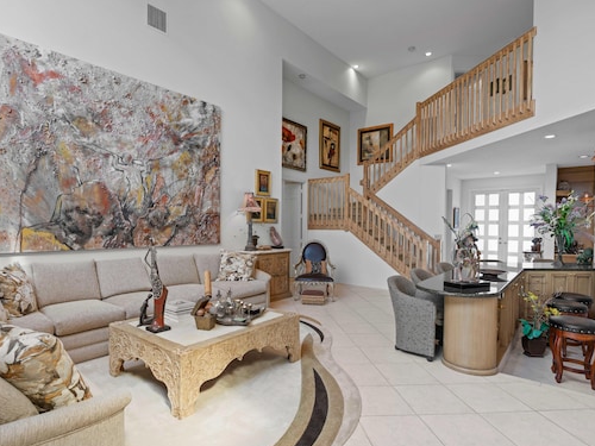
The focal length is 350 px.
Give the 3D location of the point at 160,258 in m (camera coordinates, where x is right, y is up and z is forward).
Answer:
(-1.83, -0.48, 4.47)

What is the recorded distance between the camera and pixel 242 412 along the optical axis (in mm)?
2329

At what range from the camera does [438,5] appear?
6.49 metres

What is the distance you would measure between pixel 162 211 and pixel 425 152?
517 centimetres

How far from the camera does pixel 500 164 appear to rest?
7451mm

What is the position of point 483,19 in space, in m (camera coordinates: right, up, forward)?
(3.52, 3.87, 6.99)

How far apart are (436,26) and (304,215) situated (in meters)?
4.61

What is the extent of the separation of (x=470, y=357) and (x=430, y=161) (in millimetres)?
4635

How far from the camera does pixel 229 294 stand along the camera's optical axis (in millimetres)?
2897

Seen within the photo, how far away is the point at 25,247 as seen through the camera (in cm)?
336

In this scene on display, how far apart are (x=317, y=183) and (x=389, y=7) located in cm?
354

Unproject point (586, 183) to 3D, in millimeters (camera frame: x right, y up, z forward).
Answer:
(6419, 865, 8260)

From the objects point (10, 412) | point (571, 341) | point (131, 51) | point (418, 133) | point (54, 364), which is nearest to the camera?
point (10, 412)

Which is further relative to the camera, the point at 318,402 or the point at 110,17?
the point at 110,17

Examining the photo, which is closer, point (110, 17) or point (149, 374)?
point (149, 374)

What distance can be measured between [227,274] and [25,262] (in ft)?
7.73

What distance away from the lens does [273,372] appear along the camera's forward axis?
9.72 ft

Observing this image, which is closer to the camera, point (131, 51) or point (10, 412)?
point (10, 412)

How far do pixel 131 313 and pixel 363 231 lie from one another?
496 cm

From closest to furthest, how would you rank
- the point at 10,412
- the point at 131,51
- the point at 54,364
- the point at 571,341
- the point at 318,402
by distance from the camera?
the point at 10,412 < the point at 54,364 < the point at 318,402 < the point at 571,341 < the point at 131,51

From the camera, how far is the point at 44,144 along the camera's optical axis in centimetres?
350

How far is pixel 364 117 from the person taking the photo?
9.56 meters

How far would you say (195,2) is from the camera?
5100 mm
